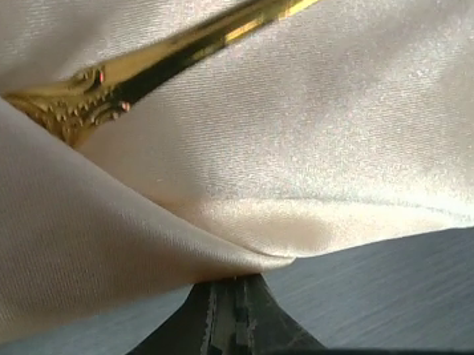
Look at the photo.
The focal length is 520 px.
Prompt: Project the fingertip-to-cloth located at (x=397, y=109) vector onto the approach axis: how long is it?
Response: 2.7 centimeters

Prompt: Horizontal alignment with the cloth requires moving which way, left or right?
Response: Right

Prompt: In a straight line, how far is the gold fork from the fingertips?
Response: 6.8 centimeters

